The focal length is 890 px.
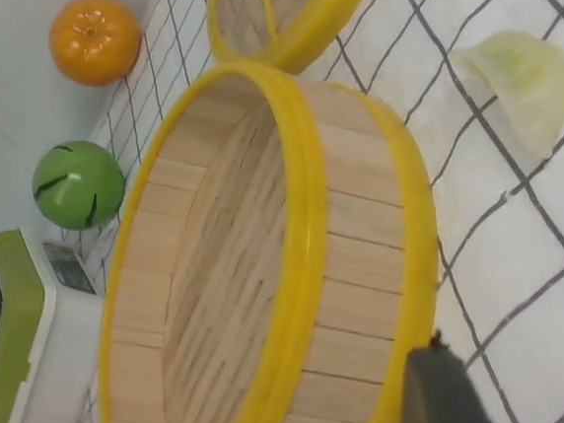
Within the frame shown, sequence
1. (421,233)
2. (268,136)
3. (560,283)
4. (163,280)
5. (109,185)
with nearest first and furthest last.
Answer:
(560,283), (421,233), (268,136), (163,280), (109,185)

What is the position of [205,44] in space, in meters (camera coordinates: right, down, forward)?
(-0.055, -0.120, 0.638)

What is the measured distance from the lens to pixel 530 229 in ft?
1.060

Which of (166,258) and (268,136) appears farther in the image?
(166,258)

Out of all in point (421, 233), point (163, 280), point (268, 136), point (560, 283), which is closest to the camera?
point (560, 283)

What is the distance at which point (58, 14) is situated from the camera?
31.45 inches

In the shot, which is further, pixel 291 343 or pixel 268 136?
pixel 268 136

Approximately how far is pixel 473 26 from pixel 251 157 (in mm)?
145

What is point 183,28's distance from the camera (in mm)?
687

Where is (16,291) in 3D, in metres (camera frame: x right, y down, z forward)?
(-0.205, 0.062, 0.676)

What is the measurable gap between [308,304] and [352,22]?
189 mm

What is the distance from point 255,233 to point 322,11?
0.397 ft

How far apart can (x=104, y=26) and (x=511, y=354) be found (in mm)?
539

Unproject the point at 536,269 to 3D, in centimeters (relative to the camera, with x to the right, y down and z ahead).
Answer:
(8.6, 2.0, 31.7)

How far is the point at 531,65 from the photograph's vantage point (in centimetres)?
32.0

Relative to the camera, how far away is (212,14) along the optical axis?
23.08 inches

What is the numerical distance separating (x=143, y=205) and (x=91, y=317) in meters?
0.196

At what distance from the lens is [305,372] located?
1.108ft

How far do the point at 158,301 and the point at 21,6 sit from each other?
0.386 metres

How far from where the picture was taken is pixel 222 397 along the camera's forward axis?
445 millimetres

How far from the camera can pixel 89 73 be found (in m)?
0.772

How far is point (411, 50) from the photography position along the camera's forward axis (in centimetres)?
41.2

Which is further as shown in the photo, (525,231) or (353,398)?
(353,398)
